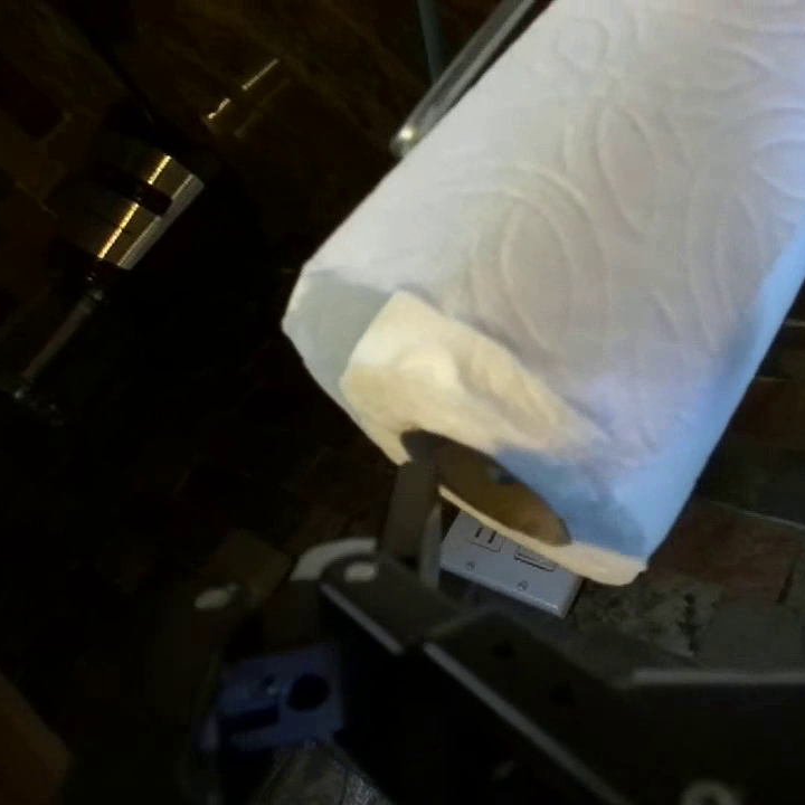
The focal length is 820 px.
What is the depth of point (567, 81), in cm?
15.2
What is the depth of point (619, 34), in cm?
15.7
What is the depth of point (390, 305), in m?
0.135
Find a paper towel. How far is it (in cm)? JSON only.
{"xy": [542, 297], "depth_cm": 13.0}
